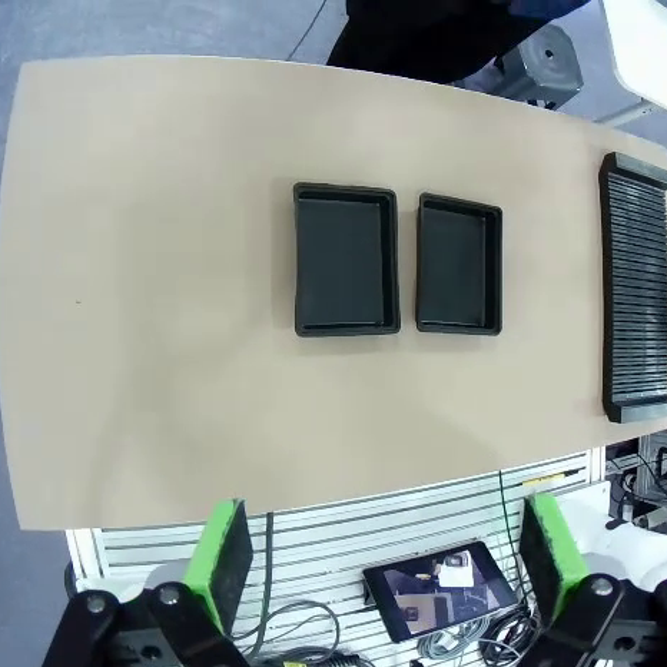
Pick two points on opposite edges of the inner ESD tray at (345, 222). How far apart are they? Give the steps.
Real size ≈ 12.9 cm
Edge pixels: (297, 260), (396, 258)
Size in the image = √((396 − 297)² + (260 − 258)²) = 99 px
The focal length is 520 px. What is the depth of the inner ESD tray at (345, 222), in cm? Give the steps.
Distance from the camera = focal length × real size ÷ size in the image = 520 × 12.9 ÷ 99 = 67.8 cm
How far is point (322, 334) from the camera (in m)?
0.622
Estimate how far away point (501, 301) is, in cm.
73.3
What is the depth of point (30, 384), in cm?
50.7
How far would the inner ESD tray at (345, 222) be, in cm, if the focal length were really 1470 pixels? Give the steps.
Distance from the camera = focal length × real size ÷ size in the image = 1470 × 12.9 ÷ 99 = 191.5 cm
